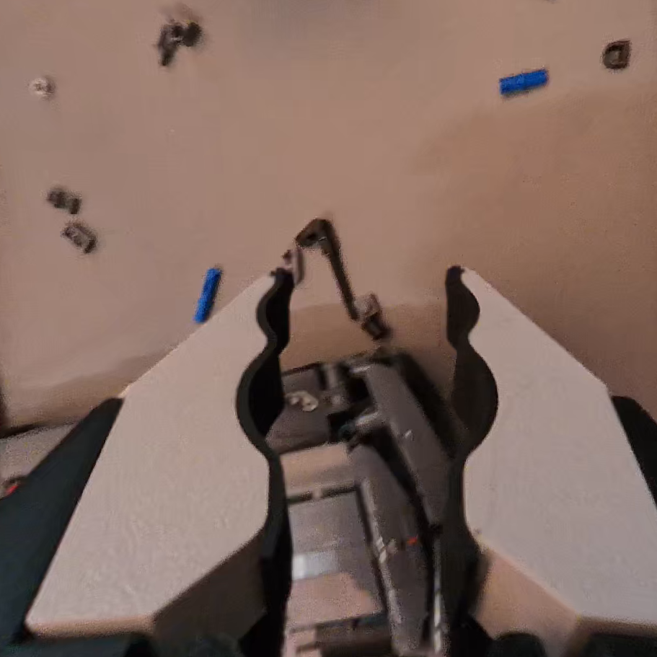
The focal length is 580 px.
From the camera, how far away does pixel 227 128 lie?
0.246m

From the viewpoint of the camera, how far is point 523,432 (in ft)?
0.276

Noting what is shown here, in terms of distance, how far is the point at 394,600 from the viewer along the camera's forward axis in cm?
18.1

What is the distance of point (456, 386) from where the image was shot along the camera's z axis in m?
0.105

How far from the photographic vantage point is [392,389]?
0.188 metres

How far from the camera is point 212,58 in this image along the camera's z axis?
0.247 meters

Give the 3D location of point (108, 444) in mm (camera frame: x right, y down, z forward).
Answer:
(-31, 17, 86)

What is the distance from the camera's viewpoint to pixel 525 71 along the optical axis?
198 millimetres

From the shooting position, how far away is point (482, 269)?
20.9 cm

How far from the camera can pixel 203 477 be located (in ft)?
0.262
